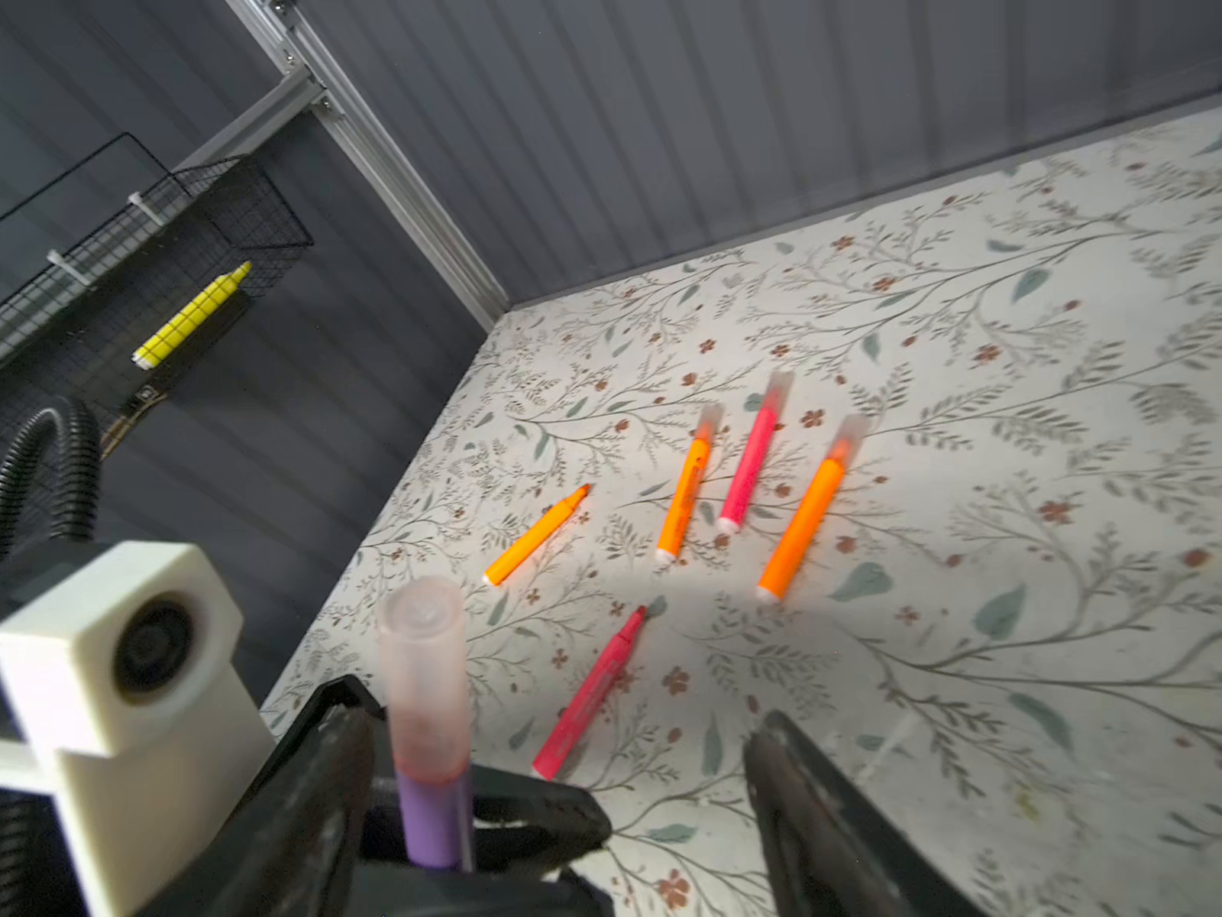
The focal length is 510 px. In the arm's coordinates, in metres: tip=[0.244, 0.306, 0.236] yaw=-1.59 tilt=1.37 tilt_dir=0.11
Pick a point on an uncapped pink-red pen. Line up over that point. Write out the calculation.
Uncapped pink-red pen: pixel (589, 694)
Going straight down, the gripper lands: below the picture
Error right in the picture ≈ -0.108 m
Error up in the picture ≈ 0.119 m
Picture right, in the arm's axes = (cos(yaw), sin(yaw)) = (cos(-1.59), sin(-1.59)) = (-0.019, -1.000)
Picture up, in the arm's axes = (-sin(yaw), cos(yaw)) = (1.000, -0.019)
Move = error right × picture right + error up × picture up = -0.108 × (-0.019, -1.000) + 0.119 × (1.000, -0.019) = (0.121, 0.106) m
Target = tip + move = (0.244, 0.306) + (0.121, 0.106) = (0.365, 0.412) m
Distance to move = √(0.121² + 0.106²) = 0.161 m
Lined up before moving (within 0.02 m)? 0.161 ≥ 0.02, so no
